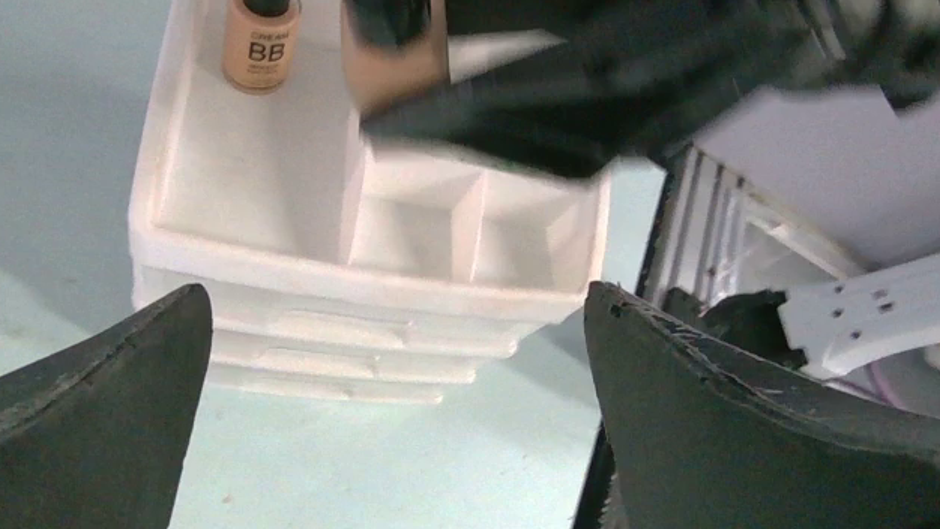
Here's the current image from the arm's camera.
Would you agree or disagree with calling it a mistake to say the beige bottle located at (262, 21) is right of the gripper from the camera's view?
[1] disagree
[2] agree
[2] agree

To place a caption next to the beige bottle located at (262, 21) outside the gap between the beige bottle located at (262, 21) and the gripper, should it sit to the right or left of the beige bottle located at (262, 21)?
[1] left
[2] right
[1] left

